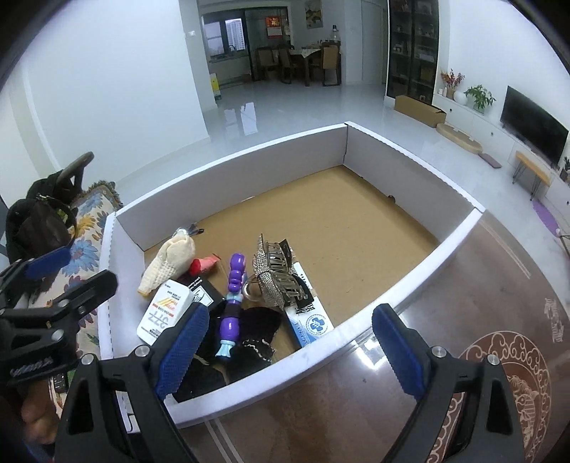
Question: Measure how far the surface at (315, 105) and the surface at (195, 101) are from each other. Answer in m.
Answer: 1.59 meters

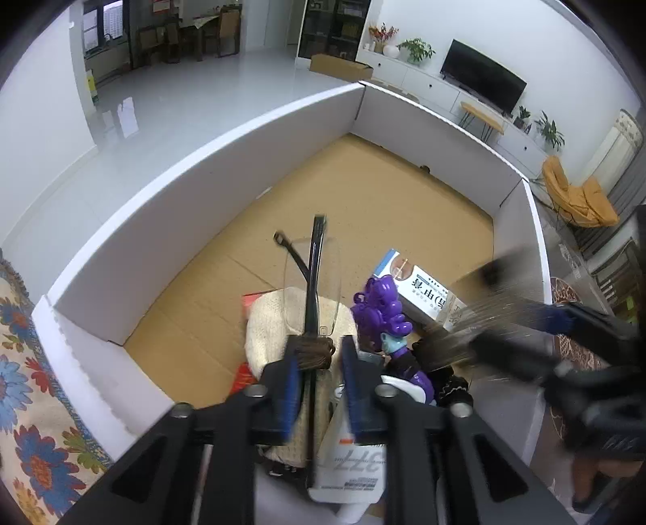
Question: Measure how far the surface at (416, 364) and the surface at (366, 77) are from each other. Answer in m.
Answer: 3.02 meters

